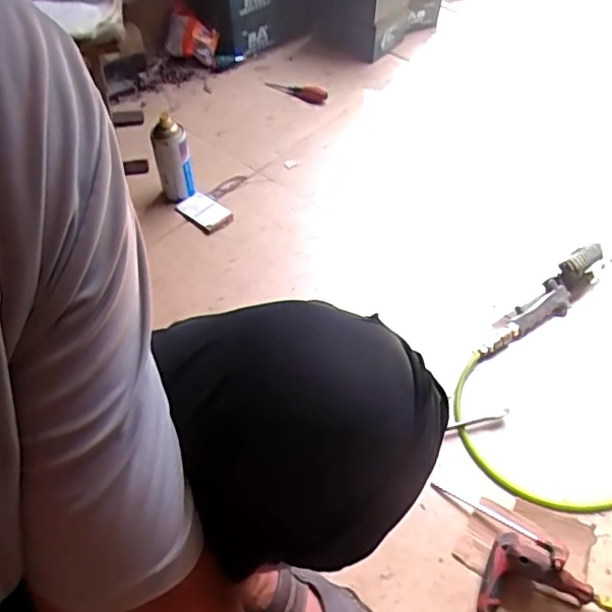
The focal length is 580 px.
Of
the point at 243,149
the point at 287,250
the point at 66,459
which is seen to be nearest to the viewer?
the point at 66,459

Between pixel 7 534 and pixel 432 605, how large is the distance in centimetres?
60.6

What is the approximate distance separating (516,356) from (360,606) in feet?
1.690

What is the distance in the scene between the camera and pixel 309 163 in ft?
4.306

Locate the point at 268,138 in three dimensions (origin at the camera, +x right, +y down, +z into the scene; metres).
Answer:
(-0.081, -0.367, 1.283)

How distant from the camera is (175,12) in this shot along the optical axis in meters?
1.433

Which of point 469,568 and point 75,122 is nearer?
point 75,122

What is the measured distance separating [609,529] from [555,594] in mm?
121

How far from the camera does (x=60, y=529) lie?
0.855 ft

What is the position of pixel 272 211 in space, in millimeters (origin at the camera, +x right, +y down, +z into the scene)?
(-63, -180, 1123)

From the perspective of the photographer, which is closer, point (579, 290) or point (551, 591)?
point (551, 591)

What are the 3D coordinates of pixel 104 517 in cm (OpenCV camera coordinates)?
(-9.0, 9.5, 26.2)

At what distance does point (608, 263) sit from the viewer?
104.5 centimetres

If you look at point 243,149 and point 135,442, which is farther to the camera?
point 243,149

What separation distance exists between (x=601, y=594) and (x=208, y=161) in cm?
109.9

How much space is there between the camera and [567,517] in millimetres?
771

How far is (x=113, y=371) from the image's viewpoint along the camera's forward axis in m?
0.248

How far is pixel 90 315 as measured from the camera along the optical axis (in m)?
0.235

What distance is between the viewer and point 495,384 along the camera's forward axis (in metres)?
0.984

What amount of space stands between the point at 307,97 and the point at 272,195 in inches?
15.06

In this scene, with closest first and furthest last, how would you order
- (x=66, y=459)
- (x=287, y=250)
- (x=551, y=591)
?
1. (x=66, y=459)
2. (x=551, y=591)
3. (x=287, y=250)

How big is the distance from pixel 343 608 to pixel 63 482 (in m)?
0.518

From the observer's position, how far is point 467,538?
0.761m
